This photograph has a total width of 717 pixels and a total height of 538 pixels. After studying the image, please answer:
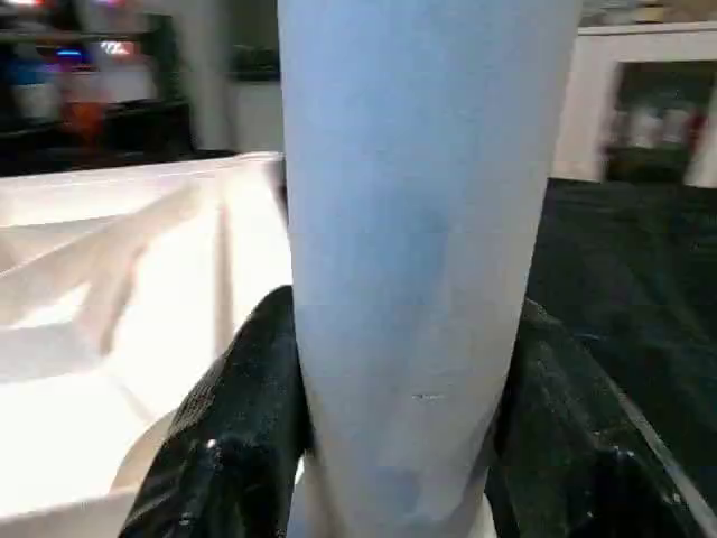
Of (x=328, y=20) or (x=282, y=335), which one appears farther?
(x=282, y=335)

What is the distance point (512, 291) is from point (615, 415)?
2.3cm

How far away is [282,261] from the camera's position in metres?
0.253

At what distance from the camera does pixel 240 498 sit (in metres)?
0.062

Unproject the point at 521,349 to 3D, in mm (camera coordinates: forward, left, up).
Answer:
(80, -30, -14)

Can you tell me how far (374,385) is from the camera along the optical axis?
0.070 metres

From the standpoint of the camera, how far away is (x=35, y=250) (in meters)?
0.310

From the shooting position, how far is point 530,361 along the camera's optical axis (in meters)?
0.077

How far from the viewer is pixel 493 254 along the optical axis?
6.1cm

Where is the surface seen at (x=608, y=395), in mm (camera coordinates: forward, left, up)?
(67, -39, -19)

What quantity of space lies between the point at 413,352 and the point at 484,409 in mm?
22

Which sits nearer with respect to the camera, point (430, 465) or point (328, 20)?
point (328, 20)

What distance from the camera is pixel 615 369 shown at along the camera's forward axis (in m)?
0.184

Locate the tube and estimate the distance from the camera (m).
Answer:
(420, 258), 0.059 m

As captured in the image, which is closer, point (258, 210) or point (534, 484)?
point (534, 484)

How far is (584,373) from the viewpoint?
72 millimetres
